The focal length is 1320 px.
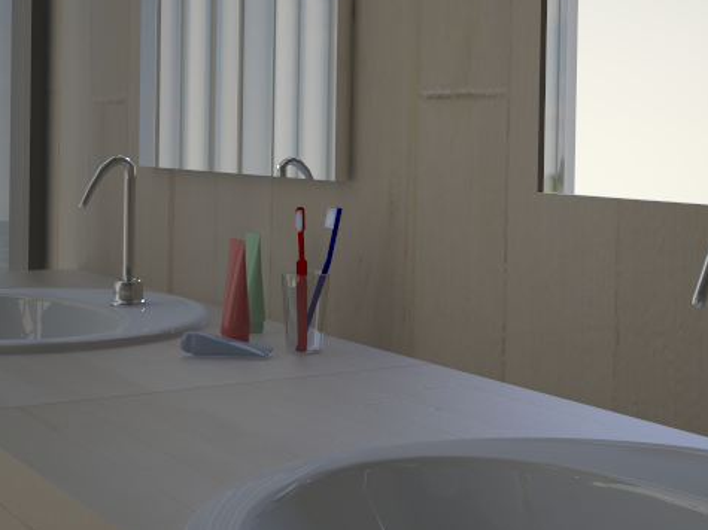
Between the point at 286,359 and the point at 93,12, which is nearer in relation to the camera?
the point at 286,359

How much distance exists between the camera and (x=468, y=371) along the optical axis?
1481 millimetres

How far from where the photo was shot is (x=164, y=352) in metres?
1.62

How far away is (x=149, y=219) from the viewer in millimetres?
2264

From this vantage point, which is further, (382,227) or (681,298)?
(382,227)

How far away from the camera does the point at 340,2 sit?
1.66 m

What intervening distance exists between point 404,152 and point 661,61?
0.44 m

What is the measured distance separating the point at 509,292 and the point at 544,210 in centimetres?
11

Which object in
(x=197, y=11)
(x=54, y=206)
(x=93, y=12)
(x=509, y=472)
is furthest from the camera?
(x=54, y=206)

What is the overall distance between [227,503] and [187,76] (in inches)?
48.5

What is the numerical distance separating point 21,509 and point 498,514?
1.24 ft

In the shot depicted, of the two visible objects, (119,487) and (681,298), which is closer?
(119,487)

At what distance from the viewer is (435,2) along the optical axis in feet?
4.94

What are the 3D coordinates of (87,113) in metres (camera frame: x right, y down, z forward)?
(-0.49, -0.28, 2.51)

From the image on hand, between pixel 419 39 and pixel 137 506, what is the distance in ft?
2.47

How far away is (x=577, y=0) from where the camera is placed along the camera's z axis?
130 cm

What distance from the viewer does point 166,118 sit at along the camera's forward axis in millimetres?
2135

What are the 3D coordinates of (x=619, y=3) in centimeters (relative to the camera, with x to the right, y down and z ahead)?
(26, -25, 124)

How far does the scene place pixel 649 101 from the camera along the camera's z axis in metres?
1.21

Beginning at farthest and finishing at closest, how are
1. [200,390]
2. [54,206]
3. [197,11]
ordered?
[54,206] → [197,11] → [200,390]

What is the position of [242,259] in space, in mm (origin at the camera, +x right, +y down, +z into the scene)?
(-135, -8, 1640)

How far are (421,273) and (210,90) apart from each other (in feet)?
1.92

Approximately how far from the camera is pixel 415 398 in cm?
134
